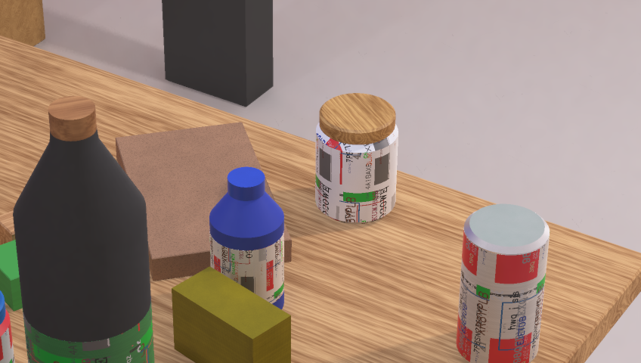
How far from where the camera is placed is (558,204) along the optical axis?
2.72 meters

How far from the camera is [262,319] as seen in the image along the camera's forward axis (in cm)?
134.9

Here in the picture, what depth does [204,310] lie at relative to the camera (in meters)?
1.36

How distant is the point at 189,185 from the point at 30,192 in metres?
0.43

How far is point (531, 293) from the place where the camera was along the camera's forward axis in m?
1.35

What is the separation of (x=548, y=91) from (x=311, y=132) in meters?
0.43

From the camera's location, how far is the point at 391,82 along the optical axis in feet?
9.96

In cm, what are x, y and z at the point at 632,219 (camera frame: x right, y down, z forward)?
(47.8, 5.8, 269.1)

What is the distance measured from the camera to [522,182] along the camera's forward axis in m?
2.77

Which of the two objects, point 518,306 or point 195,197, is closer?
point 518,306

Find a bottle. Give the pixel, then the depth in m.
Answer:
(82, 249), 1.133 m

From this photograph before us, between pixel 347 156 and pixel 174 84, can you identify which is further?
pixel 174 84

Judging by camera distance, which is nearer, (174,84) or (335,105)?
(335,105)

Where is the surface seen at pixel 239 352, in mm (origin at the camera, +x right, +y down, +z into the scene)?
(-62, 131, 1349)

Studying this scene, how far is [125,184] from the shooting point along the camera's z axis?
45.41 inches

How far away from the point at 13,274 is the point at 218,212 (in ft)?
0.59

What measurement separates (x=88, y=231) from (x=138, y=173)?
45.7 centimetres

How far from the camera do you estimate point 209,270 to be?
4.599 ft
